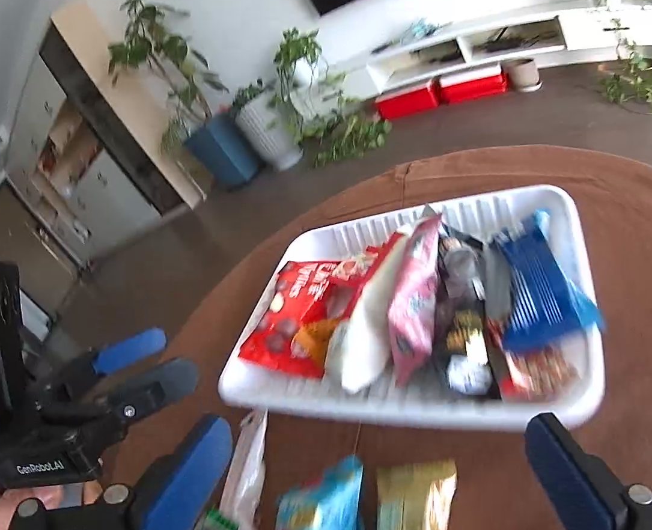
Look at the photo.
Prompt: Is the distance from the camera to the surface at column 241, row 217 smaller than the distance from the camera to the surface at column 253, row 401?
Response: No.

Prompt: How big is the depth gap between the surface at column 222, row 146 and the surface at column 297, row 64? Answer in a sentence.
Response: With the surface at column 297, row 64 set to zero depth, the surface at column 222, row 146 sits at 0.44 metres.

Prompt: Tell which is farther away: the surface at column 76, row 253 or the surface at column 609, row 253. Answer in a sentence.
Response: Between the surface at column 76, row 253 and the surface at column 609, row 253, the object deeper in the scene is the surface at column 76, row 253.

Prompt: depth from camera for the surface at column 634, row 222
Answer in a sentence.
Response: The surface at column 634, row 222 has a depth from the camera of 0.20 metres.

